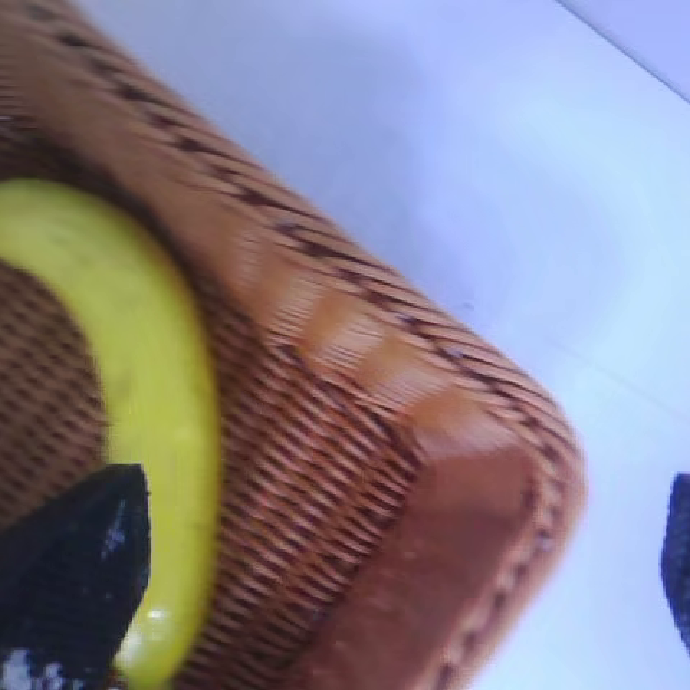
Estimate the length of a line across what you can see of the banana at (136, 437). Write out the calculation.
True size ≈ 15.9 cm
Opposite edges: (33, 180), (206, 609)
Size in pixels = √((206 - 33)² + (609 - 180)²) = 463 px
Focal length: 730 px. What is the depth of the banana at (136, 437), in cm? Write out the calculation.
Depth = focal length · true size / size in pixels = 730 · 15.9 / 463 = 25.1 cm
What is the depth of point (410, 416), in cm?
25.0
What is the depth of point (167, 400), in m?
0.243
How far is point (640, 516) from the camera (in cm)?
28.3
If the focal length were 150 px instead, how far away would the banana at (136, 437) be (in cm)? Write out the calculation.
Depth = focal length · true size / size in pixels = 150 · 15.9 / 463 = 5.2 cm
